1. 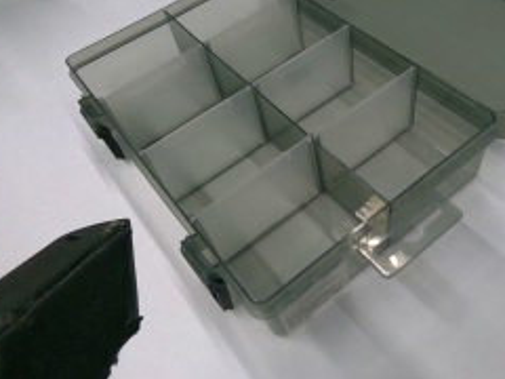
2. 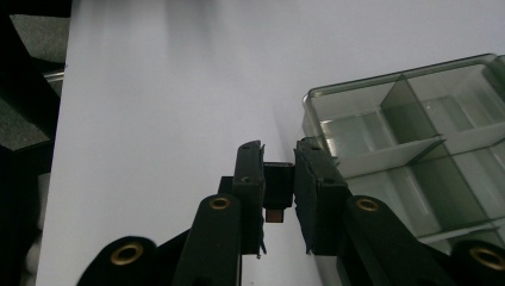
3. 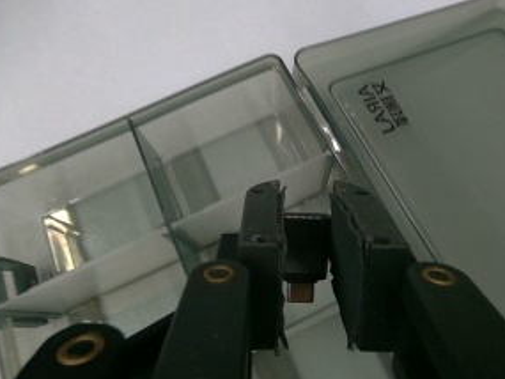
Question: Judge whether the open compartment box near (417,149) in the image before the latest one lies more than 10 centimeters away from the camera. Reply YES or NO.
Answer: YES

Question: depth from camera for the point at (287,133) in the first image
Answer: 22.3 centimeters

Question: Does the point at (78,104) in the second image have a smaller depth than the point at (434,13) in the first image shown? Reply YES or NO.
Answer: YES

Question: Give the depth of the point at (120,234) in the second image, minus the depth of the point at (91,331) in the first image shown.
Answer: 9.5 centimeters

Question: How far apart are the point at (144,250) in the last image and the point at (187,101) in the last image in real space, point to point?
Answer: 6.0 centimeters

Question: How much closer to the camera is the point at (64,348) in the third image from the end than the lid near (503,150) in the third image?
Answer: 10.2 centimeters

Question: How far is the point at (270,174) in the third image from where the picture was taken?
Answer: 18.0 centimeters

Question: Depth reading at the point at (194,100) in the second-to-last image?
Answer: 21.6 centimeters

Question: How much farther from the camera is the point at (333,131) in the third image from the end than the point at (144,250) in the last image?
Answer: 6.5 centimeters

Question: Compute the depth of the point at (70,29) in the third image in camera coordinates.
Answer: 22.2 centimeters

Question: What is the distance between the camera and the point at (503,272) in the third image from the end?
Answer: 18.6 centimeters

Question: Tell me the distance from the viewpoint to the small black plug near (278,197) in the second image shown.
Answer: 9.2 centimeters

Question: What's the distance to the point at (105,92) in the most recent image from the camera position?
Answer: 20.5 centimeters

